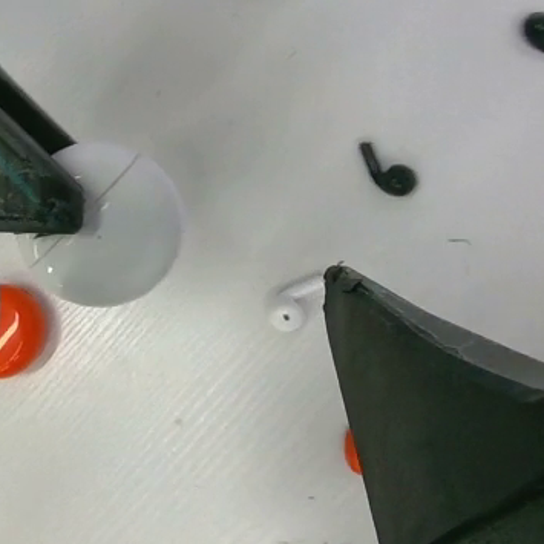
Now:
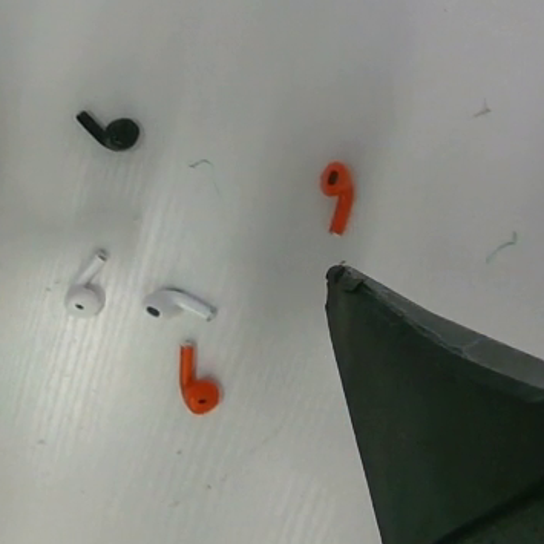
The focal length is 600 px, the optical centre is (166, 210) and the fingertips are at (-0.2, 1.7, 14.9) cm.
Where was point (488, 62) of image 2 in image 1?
out of view
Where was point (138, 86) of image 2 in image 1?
[435, 143]
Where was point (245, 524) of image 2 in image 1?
out of view
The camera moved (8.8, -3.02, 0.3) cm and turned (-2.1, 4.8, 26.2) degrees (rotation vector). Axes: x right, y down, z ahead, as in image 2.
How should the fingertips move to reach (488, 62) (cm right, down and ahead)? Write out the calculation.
Match in image 1: out of view, so can't triangulate
Estimated depth ≈ 25.4 cm
Right of the camera = (x - centre x) × depth / focal length = (488 - 166) × 25.4 / 600 = 13.6 cm
Down from the camera = (y - centre y) × depth / focal length = (62 - 210) × 25.4 / 600 = -6.3 cm
Offset = (right, down, depth) - fingertips = (13.6, -6.3, 25.4) - (-0.2, 1.7, 14.9) = (13.8, -8.0, 10.5) cm
Between the fingers? no
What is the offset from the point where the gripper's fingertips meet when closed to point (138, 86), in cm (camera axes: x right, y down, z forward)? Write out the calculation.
Match in image 1: (435, 143)
Lens distortion: small
With the camera's turn undone = (435, 143) rotated by (2.1, -4.8, -26.2) degrees = (320, 25)
Disparity in x = 320 - 138 = 182 px
Pixels from centre = 320 - 166 = 154 px
Depth = (focal length × move right - pixels from centre × move ahead) / disparity = (600 × 8.8 - 154 × 0.3) / 182 = (5280 - 46.2) / 182 = 5233.8 / 182 = 28.8 cm
Right of the camera = (x - centre x) × depth / focal length = (138 - 166) × 28.8 / 600 = -1.3 cm
Down from the camera = (y - centre y) × depth / focal length = (86 - 210) × 28.8 / 600 = -6.0 cm
Offset = (right, down, depth) - fingertips = (-1.3, -6.0, 28.8) - (-0.2, 1.7, 14.9) = (-1.1, -7.7, 13.9) cm
Between the fingers? no
